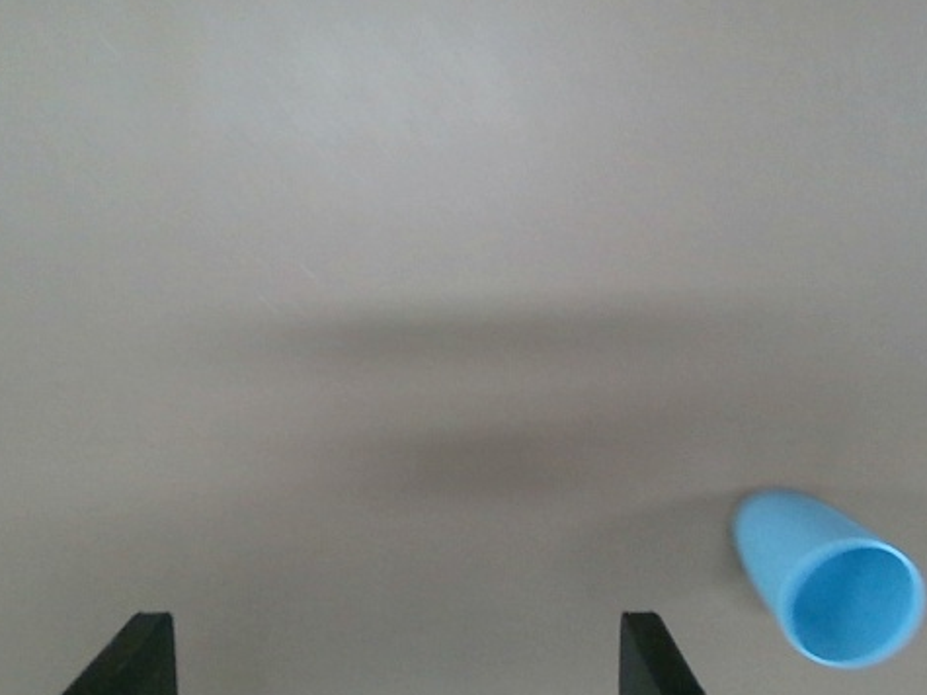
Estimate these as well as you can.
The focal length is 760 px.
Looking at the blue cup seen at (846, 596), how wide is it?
Something like 77 millimeters.

